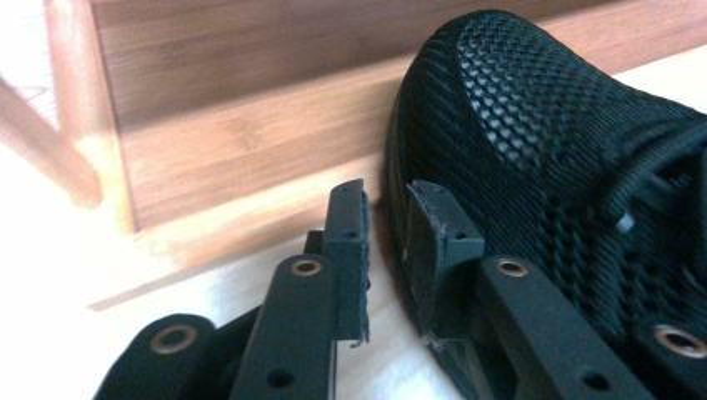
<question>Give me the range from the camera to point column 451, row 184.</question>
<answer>The camera is 9.9 centimeters from point column 451, row 184.</answer>
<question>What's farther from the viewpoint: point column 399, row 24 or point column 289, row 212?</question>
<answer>Point column 399, row 24 is the farther one.</answer>
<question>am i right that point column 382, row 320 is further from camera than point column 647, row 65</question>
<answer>nope</answer>
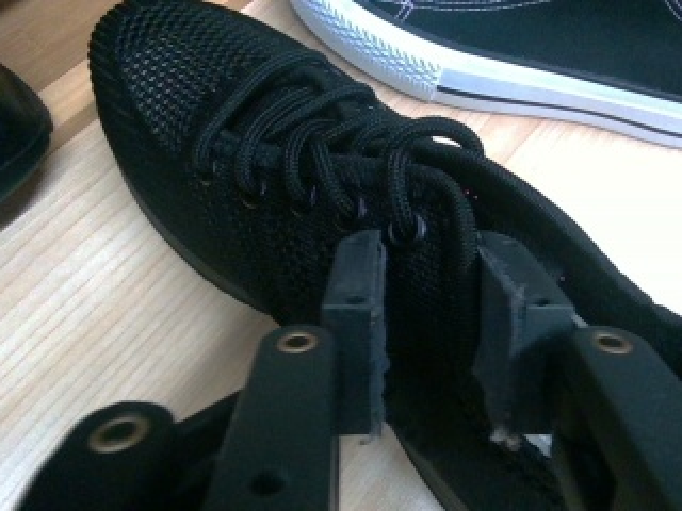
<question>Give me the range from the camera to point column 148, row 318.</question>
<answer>The camera is 19.7 centimeters from point column 148, row 318.</answer>
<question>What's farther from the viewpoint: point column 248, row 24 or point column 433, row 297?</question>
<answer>Point column 248, row 24 is the farther one.</answer>
